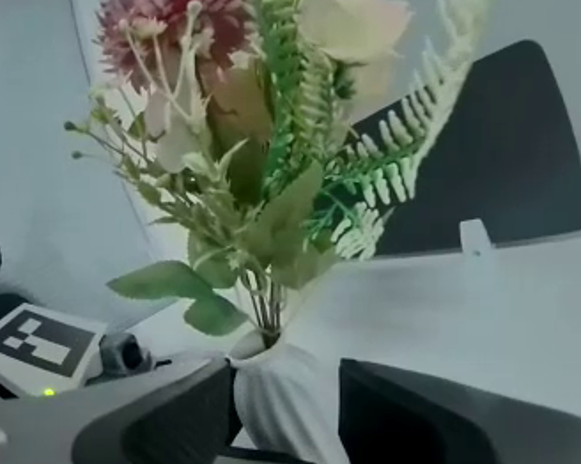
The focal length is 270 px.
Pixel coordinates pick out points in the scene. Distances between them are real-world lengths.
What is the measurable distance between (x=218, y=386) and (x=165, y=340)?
538mm

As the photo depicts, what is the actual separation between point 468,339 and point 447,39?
19.44 inches

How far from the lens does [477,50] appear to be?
354mm

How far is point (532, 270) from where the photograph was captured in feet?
0.831

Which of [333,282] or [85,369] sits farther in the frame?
[333,282]

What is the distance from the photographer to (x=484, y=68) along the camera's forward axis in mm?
246

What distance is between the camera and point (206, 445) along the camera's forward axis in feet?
0.247

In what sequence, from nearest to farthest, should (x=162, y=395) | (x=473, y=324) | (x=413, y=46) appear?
1. (x=162, y=395)
2. (x=473, y=324)
3. (x=413, y=46)

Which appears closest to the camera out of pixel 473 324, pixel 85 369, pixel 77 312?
pixel 85 369

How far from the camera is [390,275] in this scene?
0.428 m

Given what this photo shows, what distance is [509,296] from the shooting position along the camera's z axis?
23.9cm

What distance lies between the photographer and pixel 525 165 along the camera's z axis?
258 millimetres

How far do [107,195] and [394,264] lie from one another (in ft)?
3.046

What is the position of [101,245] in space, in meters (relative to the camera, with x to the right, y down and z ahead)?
(-0.647, 0.047, 0.803)

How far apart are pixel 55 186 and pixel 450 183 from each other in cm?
109.7

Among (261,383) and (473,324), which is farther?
(473,324)

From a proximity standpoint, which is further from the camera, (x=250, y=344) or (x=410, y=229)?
(x=410, y=229)

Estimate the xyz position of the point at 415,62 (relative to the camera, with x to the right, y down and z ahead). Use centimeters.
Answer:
(24.3, -32.7, 44.1)

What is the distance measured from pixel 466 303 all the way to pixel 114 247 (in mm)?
985

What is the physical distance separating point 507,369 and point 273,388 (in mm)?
185

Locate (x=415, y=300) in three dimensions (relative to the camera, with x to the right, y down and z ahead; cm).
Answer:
(16.3, 8.9, 32.6)

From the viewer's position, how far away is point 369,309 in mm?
358

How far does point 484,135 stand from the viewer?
281 mm
